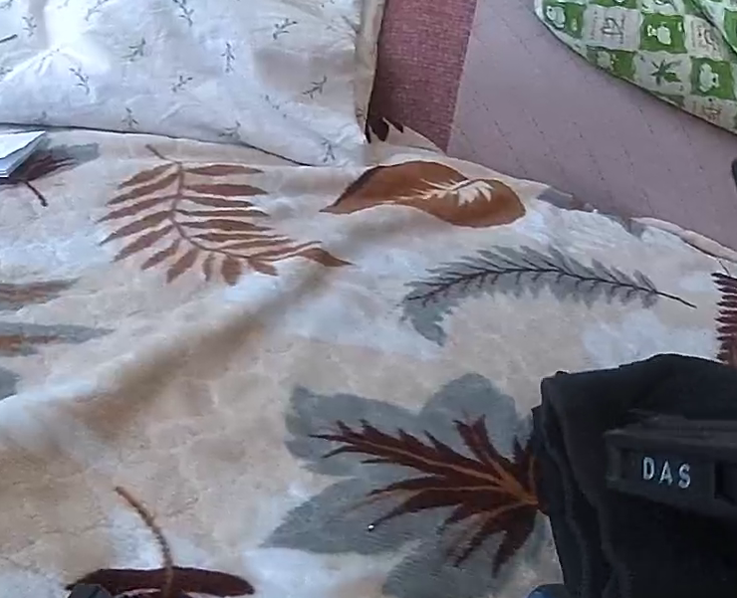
Looking through the camera, the point at (98, 425) is about 21.6 centimetres away.
Looking through the camera, the point at (617, 139) is about 54.4 centimetres away.
Looking through the camera, the point at (552, 122) is about 54.8 centimetres away.
